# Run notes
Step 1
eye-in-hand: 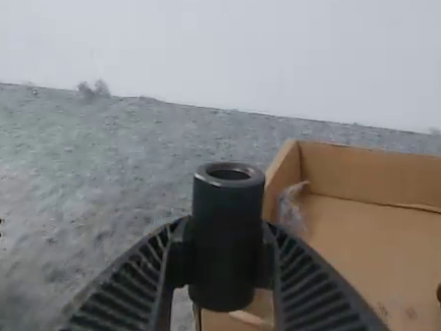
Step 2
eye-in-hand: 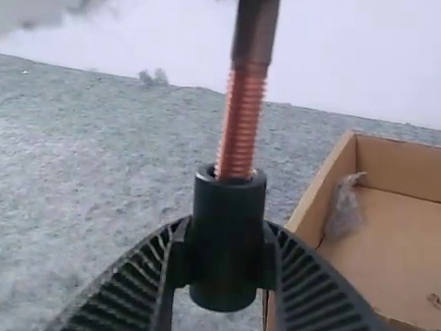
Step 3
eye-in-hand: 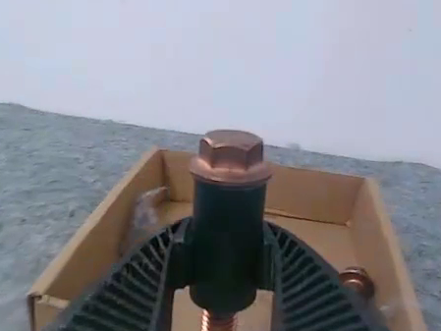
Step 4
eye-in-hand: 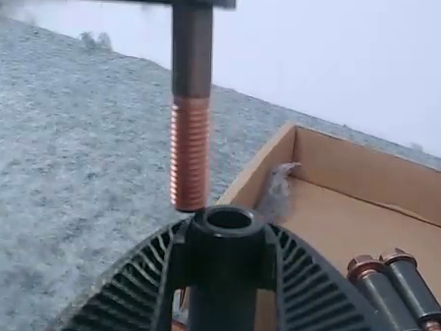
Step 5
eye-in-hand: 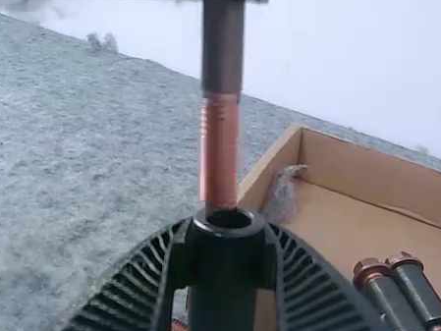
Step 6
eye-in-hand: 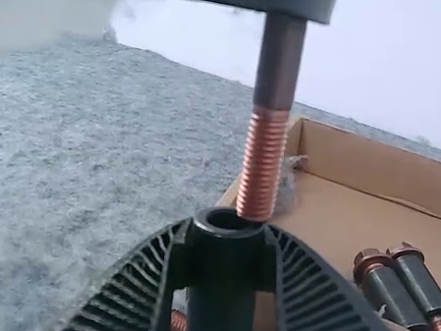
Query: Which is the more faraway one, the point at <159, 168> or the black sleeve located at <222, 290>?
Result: point at <159, 168>
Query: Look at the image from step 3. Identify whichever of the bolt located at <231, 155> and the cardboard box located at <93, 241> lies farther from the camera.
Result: cardboard box
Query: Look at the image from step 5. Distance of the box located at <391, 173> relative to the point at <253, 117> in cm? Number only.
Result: 17.1
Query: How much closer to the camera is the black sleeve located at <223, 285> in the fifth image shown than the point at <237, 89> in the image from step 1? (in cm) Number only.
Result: 36.0
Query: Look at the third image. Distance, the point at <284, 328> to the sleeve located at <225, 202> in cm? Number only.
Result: 3.4
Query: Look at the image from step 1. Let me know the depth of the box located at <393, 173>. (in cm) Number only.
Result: 29.5
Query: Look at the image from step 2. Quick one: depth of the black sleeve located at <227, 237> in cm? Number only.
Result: 11.2
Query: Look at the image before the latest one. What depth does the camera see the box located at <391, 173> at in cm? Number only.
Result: 31.2
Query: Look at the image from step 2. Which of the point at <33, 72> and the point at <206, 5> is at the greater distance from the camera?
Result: point at <33, 72>
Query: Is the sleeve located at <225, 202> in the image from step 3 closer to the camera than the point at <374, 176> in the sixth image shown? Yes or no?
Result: yes
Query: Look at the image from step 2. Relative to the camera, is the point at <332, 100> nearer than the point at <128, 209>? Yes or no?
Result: no
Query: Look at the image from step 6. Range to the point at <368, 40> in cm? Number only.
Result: 41.2
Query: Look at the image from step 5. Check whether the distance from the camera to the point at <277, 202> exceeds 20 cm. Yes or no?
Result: yes
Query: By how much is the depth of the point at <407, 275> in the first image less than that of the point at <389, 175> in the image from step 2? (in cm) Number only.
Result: 6.3
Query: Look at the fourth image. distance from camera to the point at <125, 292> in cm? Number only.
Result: 10.0
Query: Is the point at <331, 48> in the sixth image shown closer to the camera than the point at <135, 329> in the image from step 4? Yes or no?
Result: no
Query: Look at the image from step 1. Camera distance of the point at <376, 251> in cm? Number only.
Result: 27.0
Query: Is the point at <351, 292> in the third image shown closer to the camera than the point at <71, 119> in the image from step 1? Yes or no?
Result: yes
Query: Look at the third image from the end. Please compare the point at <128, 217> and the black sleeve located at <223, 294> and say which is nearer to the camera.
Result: black sleeve located at <223, 294>
